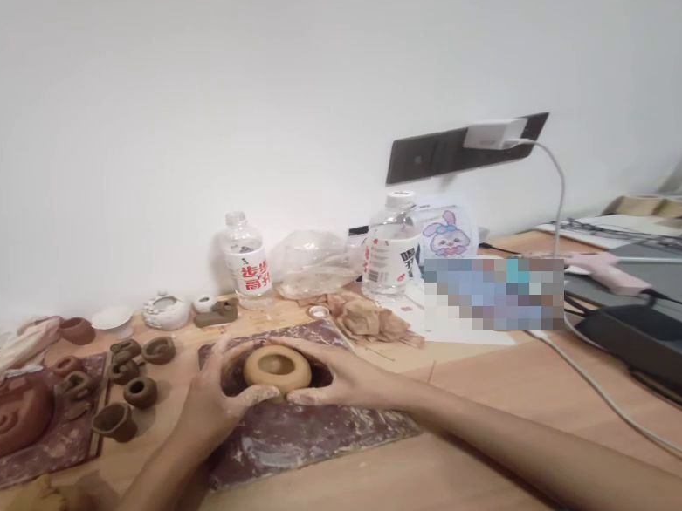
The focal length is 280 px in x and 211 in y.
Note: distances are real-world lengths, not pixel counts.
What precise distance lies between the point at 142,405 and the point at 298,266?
0.36m

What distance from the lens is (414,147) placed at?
495 mm

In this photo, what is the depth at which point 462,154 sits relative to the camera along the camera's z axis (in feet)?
1.81

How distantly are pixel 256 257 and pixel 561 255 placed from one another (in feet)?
1.62

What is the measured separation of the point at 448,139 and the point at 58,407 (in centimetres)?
74.1

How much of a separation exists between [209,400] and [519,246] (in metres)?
0.65

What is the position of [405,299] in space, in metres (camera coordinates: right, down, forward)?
(0.092, 0.093, 0.516)

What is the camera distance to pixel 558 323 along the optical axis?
0.48m

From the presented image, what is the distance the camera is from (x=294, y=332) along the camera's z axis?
0.40 m

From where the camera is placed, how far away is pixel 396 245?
0.42m

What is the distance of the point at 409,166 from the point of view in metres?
0.51

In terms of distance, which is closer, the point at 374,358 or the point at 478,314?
the point at 374,358

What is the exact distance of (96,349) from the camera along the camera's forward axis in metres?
0.33

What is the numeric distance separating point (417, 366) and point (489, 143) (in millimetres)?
416

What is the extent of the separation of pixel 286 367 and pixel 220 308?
150 millimetres

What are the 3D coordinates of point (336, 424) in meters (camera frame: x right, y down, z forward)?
(-0.007, 0.224, 0.295)

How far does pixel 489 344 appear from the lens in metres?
0.44

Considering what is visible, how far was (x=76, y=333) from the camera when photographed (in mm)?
320

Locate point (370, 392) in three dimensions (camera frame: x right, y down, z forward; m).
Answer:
(0.023, 0.168, 0.285)
